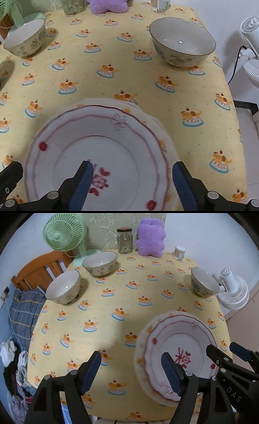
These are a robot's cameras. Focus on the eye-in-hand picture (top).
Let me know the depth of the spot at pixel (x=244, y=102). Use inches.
39.4 inches
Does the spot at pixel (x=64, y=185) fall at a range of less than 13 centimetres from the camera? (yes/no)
yes
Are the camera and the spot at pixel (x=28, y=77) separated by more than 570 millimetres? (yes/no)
no
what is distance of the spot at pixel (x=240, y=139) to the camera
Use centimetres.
22.3 centimetres
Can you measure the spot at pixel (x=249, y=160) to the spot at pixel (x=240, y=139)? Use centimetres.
99.9 centimetres
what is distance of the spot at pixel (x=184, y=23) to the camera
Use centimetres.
28.7 centimetres
